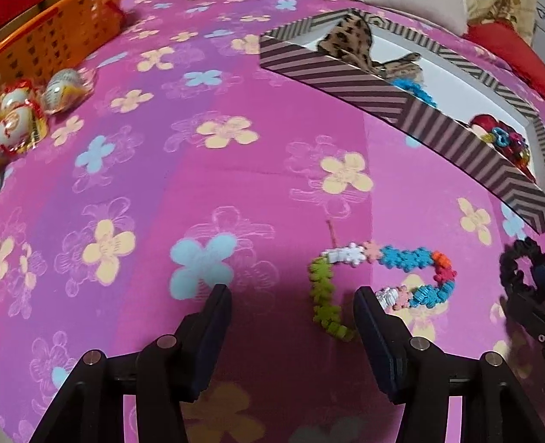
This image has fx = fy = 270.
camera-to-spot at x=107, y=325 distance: 5 inches
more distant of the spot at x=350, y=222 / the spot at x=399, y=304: The spot at x=350, y=222
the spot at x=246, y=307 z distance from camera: 5 inches
